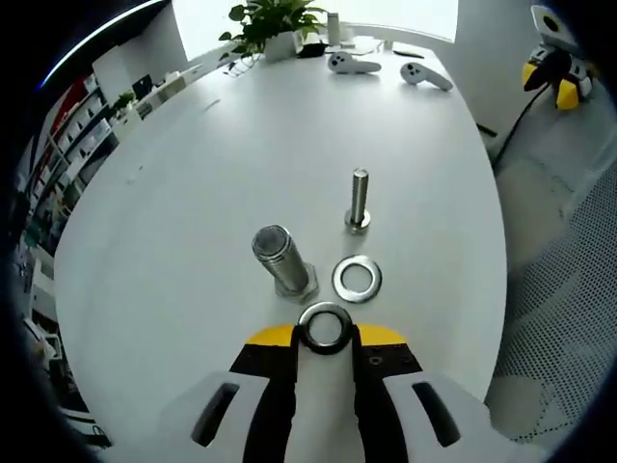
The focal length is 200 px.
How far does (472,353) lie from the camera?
104 mm

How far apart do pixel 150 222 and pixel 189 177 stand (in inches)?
3.24

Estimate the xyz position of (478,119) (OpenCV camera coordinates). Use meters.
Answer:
(1.703, -1.261, 1.445)

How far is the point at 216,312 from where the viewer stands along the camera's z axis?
13.9 cm

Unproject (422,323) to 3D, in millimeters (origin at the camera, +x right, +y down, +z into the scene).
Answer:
(72, 63, 124)

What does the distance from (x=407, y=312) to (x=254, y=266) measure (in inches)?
4.82

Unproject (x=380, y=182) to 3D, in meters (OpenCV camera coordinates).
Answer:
(0.057, -0.052, 0.190)

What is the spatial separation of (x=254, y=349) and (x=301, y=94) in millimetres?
409

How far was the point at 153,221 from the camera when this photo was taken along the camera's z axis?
0.197 meters

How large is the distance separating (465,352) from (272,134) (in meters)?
0.322

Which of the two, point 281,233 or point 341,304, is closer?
point 281,233

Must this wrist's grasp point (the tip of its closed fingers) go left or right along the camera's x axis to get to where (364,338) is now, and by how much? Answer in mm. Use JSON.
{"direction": "right", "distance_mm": 23}

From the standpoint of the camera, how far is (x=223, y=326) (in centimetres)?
13.4

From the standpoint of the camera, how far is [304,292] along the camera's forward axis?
0.138 metres

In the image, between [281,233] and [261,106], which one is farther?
[261,106]

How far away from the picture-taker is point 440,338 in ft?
0.381

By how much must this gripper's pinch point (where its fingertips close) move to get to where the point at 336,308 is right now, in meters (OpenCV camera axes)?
(0.013, -0.001, 0.008)

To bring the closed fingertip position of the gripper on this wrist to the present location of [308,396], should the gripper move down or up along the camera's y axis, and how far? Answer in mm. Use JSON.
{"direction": "down", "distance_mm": 58}

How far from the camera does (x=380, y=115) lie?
261 millimetres

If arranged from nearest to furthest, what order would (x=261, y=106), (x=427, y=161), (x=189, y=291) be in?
(x=189, y=291) → (x=427, y=161) → (x=261, y=106)

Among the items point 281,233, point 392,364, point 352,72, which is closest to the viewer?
point 392,364

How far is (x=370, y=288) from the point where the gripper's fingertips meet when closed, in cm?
4.3

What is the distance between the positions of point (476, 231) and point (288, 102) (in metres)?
0.348

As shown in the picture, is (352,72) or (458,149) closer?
(458,149)

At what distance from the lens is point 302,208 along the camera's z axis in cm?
18.1

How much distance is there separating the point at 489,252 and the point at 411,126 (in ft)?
0.656

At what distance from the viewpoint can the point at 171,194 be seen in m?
0.217
